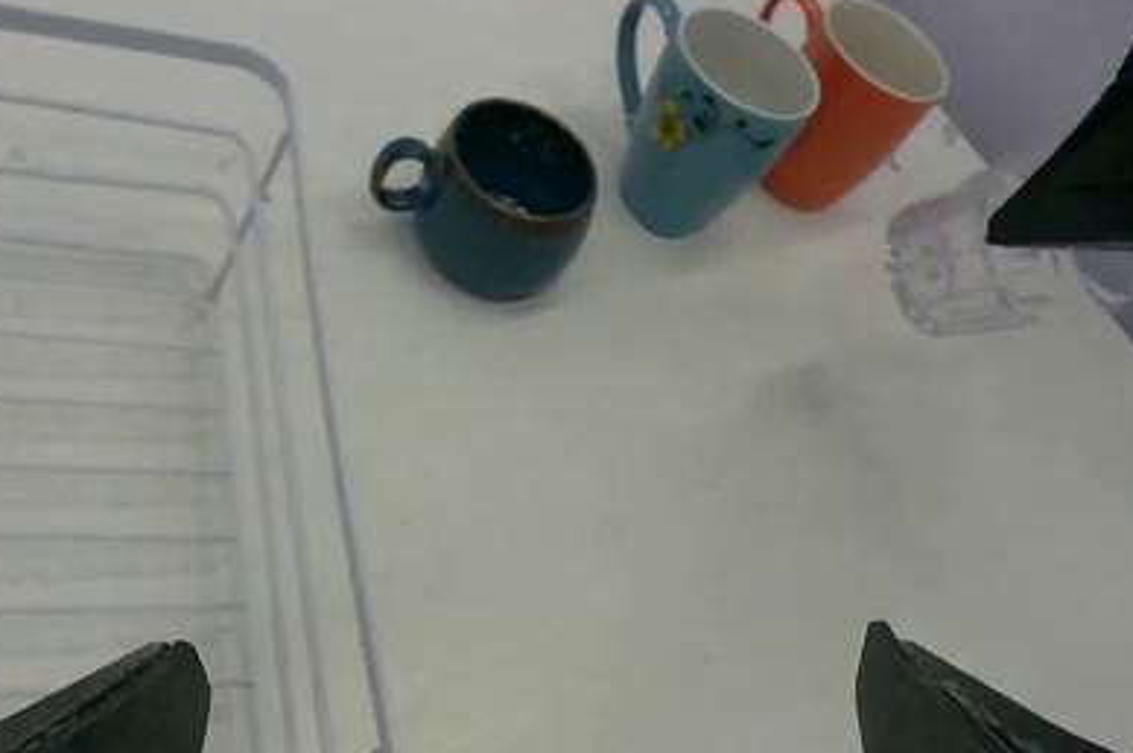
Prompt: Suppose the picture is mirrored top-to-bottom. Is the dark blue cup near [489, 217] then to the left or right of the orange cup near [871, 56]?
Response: Left.

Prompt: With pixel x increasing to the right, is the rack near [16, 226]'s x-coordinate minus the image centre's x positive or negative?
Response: Negative.

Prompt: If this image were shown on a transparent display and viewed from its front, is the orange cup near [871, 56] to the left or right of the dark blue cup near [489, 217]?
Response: Right.

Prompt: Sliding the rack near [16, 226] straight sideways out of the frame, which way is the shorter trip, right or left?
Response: Left.

